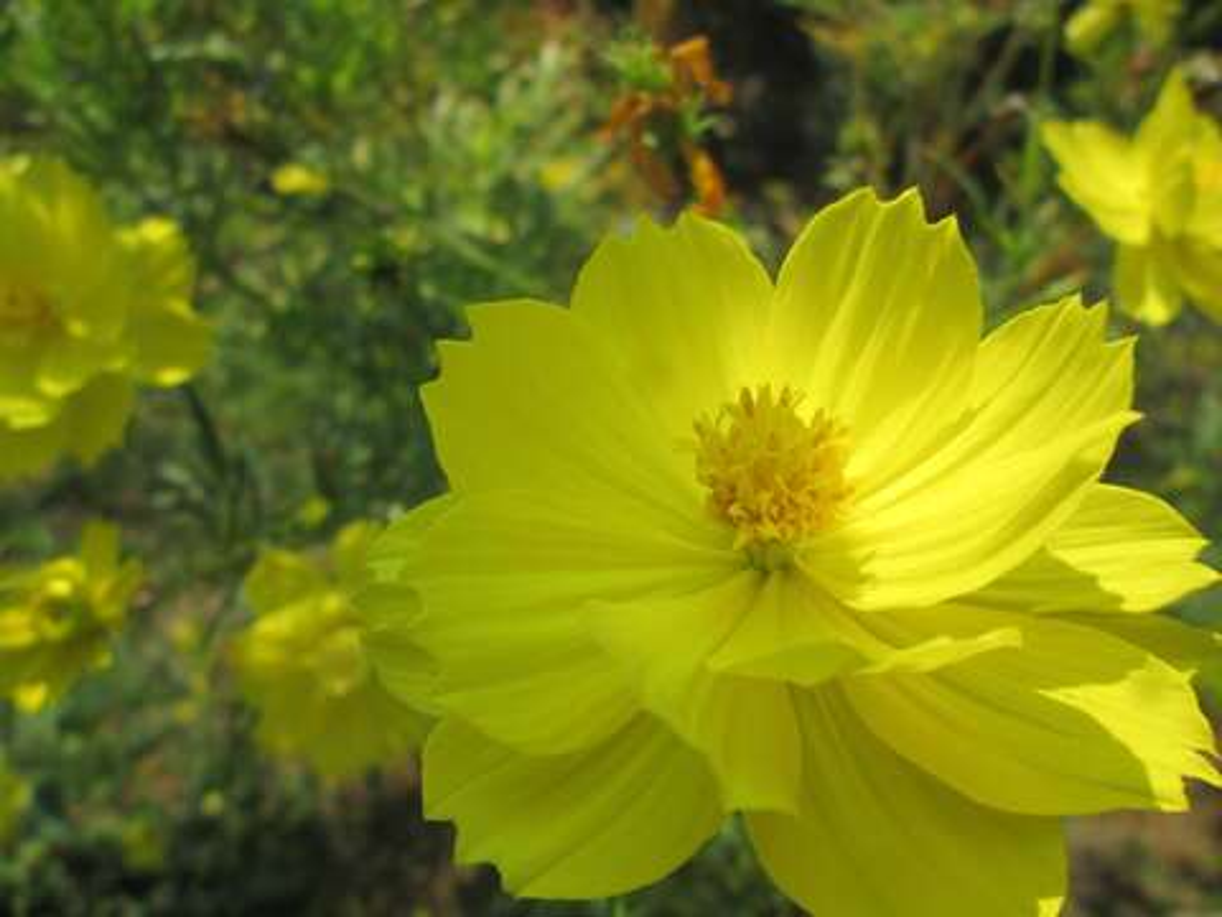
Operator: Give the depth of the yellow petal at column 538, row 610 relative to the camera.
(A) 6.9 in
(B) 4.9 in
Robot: B
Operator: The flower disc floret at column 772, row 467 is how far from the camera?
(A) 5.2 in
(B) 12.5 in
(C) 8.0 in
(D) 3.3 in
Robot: A
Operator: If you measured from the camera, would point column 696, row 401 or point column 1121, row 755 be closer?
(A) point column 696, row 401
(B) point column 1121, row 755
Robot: B
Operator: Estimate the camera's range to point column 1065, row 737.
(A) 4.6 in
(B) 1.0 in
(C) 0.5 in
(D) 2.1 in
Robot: A
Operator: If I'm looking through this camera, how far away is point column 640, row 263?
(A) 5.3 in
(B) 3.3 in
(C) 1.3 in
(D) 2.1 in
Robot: A
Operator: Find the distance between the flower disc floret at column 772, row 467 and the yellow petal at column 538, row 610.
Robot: 0.8 in
